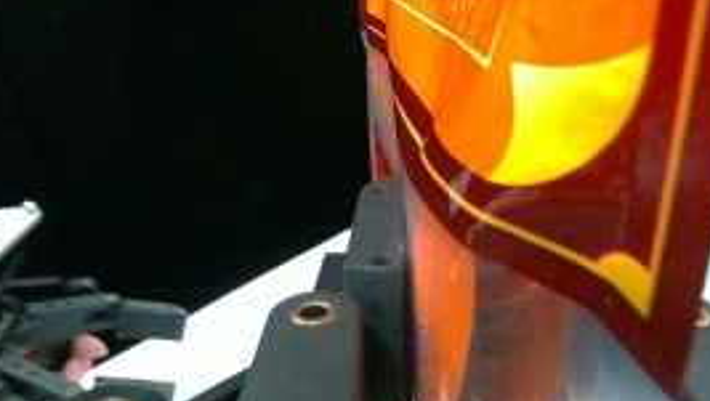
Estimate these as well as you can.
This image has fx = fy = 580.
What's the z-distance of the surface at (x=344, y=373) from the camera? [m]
0.066 m
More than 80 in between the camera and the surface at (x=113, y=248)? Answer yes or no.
no
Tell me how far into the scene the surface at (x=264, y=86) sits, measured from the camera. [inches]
48.3 in
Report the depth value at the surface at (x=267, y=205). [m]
1.287 m
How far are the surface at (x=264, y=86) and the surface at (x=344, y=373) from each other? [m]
1.202 m
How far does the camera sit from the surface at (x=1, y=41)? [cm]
94.9 cm
